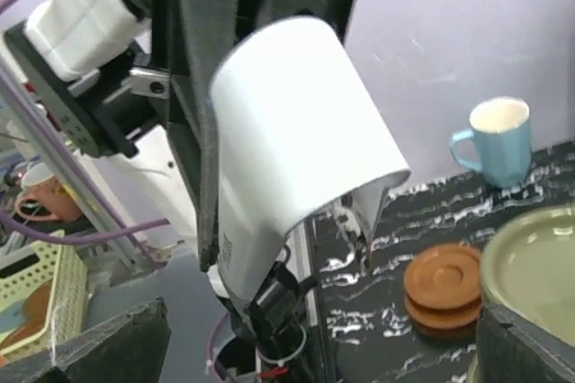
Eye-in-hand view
The breadth of the white-and-blue cup at <498, 133> is about 4.2 inches.
Seen from the camera, the white-and-blue cup at <498, 133> lies at a depth of 29.6 inches.
